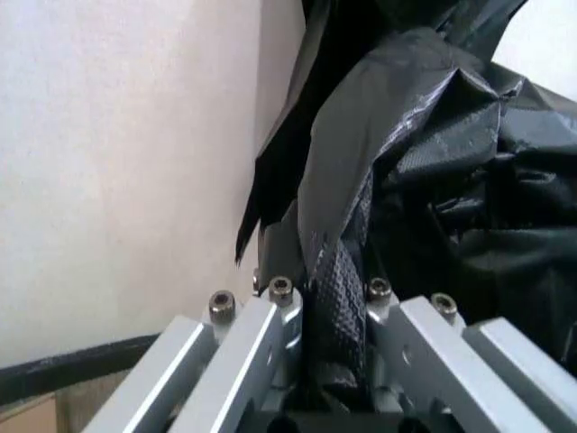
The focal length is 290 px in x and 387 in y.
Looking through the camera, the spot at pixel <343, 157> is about 11 cm away.
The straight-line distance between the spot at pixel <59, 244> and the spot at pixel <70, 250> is 1 cm.
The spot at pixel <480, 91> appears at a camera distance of 12 cm.
